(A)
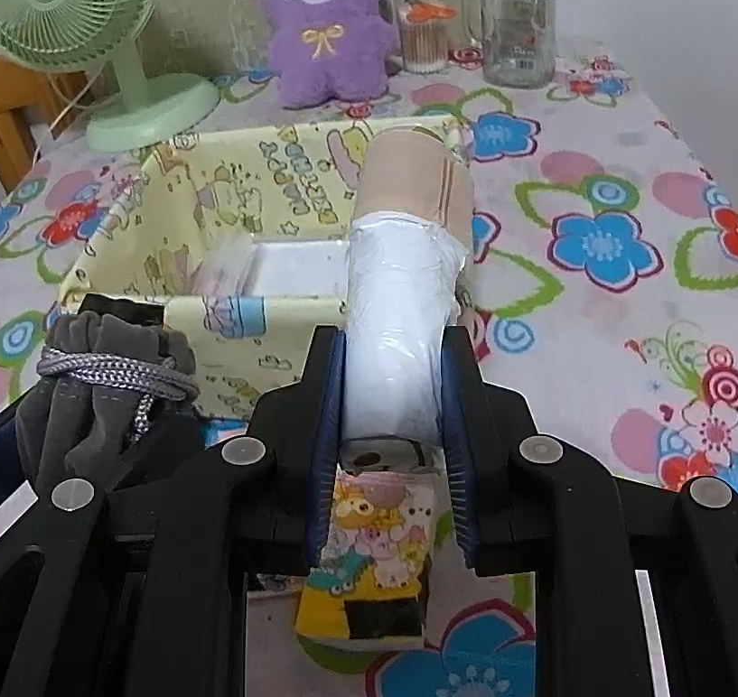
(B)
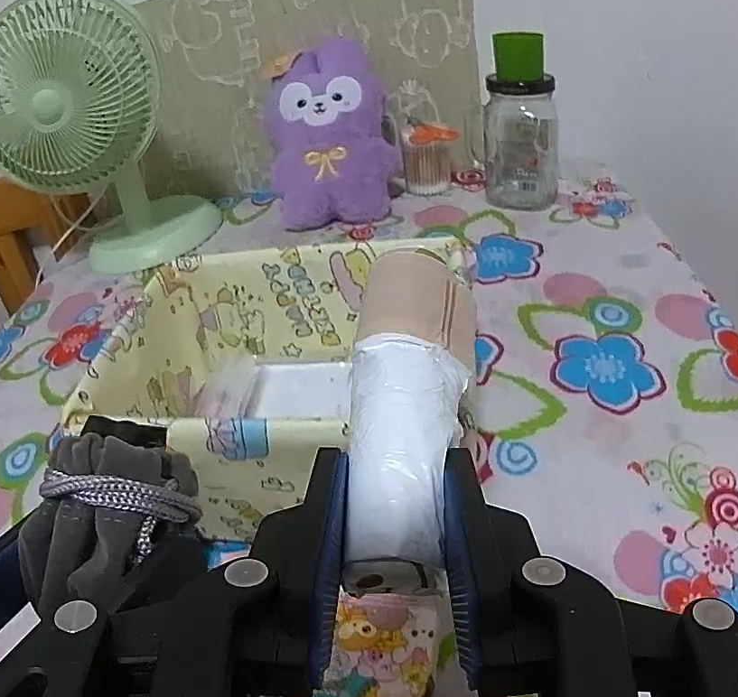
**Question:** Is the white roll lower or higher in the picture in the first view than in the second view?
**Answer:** higher

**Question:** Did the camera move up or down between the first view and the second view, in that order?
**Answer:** up

